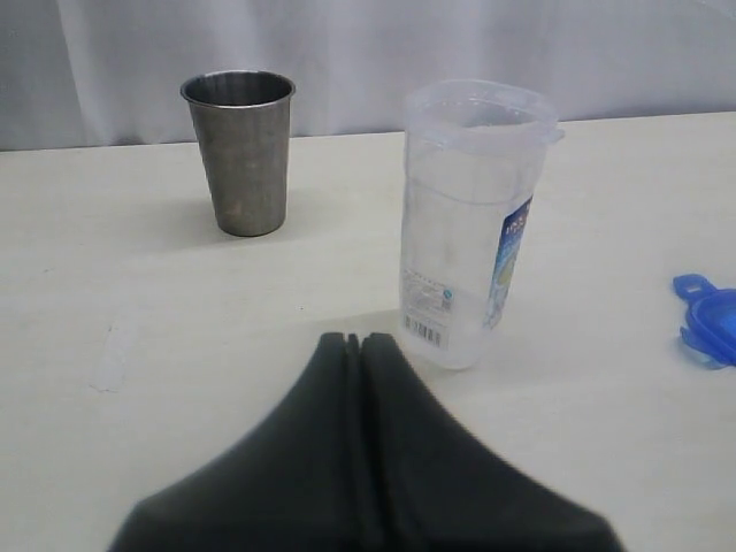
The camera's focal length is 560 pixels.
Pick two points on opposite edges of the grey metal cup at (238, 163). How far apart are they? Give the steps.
Actual size ≈ 14.2 cm
Endpoints: (238, 71), (238, 235)
Size in the image = 235 − 71 = 164 px
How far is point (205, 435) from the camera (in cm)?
33.0
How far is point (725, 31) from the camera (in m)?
0.743
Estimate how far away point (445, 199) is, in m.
0.302
